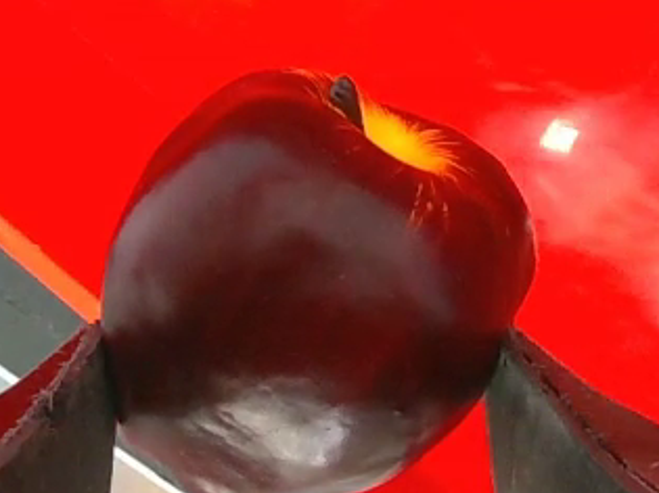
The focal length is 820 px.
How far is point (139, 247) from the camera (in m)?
0.128
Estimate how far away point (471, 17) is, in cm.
22.0
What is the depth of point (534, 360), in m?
0.125
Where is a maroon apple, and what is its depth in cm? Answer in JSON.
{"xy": [321, 260], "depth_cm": 11.8}
